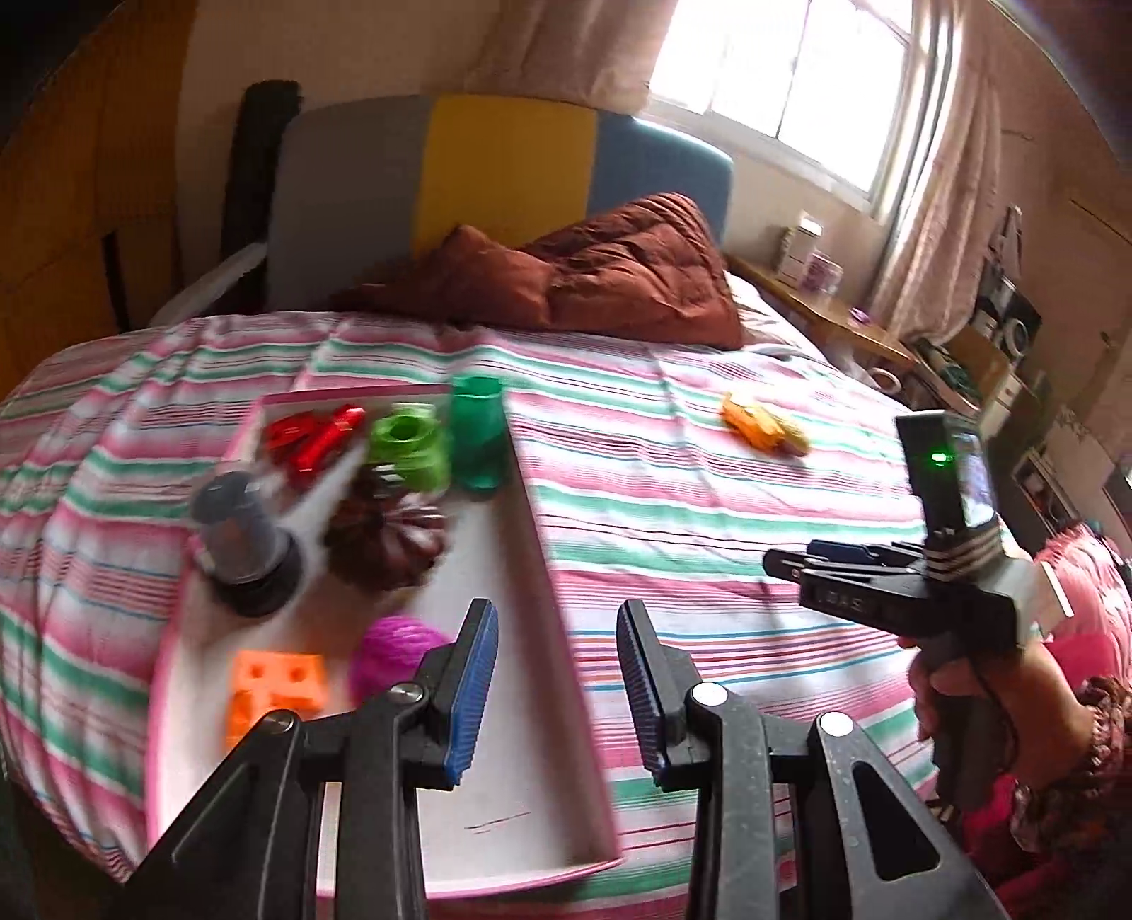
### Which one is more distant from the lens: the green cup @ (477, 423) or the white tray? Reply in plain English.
Between the green cup @ (477, 423) and the white tray, the more distant from the lens is the green cup.

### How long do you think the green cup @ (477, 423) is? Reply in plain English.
Measured end to end, the green cup @ (477, 423) is approximately 0.074 m.

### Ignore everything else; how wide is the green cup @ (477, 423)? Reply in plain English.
The true width of the green cup @ (477, 423) is 0.035 m.

